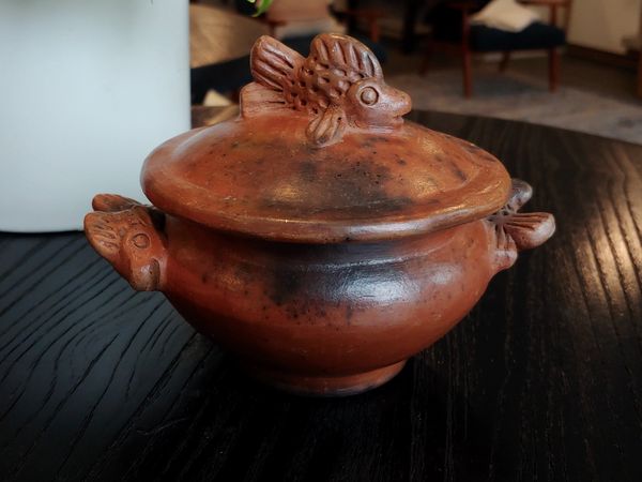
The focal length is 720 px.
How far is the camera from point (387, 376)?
0.55 metres

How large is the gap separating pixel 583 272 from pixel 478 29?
3.00 metres

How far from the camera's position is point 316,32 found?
317cm

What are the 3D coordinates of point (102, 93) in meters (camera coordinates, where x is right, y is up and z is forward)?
(-0.23, 0.15, 0.75)

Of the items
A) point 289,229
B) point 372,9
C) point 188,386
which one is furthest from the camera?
point 372,9

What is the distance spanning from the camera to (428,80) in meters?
3.88

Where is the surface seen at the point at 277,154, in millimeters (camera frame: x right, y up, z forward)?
(-28, 55, 461)

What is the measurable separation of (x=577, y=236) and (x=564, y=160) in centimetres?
30

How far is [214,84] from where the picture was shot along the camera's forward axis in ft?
4.54

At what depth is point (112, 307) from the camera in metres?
0.65

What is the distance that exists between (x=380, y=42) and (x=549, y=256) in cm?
440

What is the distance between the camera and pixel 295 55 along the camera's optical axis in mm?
501

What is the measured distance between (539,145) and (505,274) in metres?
0.48

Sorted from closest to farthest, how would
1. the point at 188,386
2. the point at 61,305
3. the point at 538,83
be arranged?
the point at 188,386
the point at 61,305
the point at 538,83

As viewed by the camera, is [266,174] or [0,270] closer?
[266,174]

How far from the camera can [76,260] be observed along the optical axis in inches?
29.3

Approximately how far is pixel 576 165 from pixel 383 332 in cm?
71

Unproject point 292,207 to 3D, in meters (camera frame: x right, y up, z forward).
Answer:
(-0.02, 0.02, 0.43)

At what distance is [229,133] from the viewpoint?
498 mm

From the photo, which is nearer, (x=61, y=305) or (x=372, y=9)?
(x=61, y=305)

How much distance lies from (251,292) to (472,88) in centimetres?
352

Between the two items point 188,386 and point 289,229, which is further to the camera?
point 188,386

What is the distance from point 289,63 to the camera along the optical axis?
0.51m
